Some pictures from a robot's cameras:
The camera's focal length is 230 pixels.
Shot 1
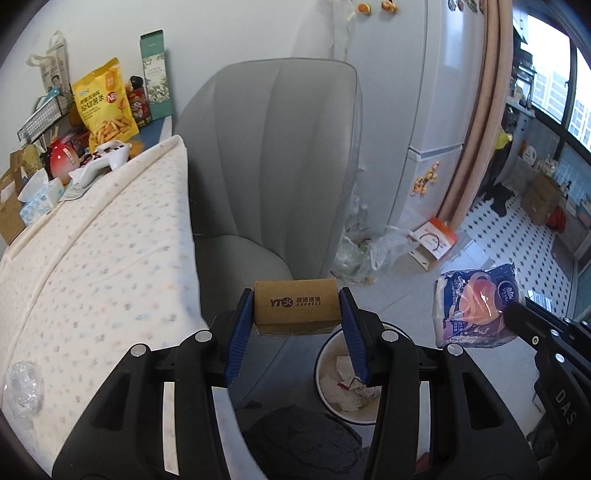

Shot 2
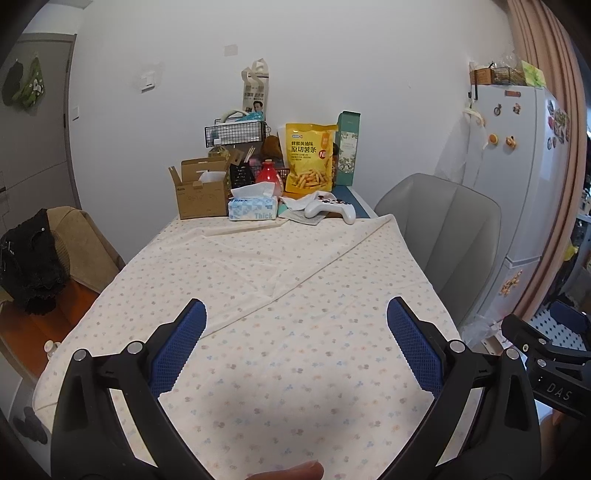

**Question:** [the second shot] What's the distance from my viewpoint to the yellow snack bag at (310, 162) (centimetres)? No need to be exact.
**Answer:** 83 centimetres

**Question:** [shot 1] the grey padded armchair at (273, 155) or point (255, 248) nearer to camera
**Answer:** the grey padded armchair at (273, 155)

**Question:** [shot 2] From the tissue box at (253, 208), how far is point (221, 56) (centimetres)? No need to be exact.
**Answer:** 82 centimetres

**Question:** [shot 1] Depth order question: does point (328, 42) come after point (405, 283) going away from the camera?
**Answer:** no

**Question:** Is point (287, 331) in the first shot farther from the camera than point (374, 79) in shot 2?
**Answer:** no

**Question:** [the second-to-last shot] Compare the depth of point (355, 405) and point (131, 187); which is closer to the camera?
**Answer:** point (131, 187)

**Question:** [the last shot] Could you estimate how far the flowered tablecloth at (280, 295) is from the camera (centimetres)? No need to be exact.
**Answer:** 38 centimetres

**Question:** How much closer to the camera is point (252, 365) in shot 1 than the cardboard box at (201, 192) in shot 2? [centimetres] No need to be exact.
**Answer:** 24 centimetres

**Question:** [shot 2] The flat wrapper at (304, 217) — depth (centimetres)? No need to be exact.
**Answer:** 67 centimetres

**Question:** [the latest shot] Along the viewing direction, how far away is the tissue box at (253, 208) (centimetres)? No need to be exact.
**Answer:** 62 centimetres

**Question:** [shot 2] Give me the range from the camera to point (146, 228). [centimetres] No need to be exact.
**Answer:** 120 centimetres

